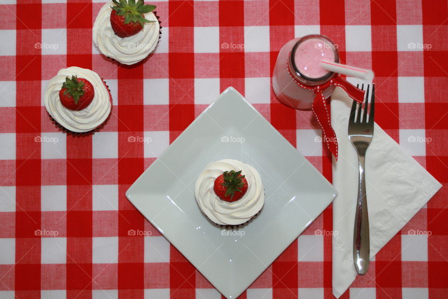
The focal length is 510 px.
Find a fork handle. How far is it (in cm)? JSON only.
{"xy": [361, 224], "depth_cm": 52.7}
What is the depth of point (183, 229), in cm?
52.6
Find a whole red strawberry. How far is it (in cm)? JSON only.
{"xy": [76, 93], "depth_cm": 47.6}
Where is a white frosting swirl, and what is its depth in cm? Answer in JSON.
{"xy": [223, 206], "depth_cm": 49.0}
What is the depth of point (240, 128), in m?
0.53
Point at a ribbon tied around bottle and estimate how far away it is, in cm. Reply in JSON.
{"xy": [324, 107], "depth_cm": 47.3}
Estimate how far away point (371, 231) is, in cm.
53.5
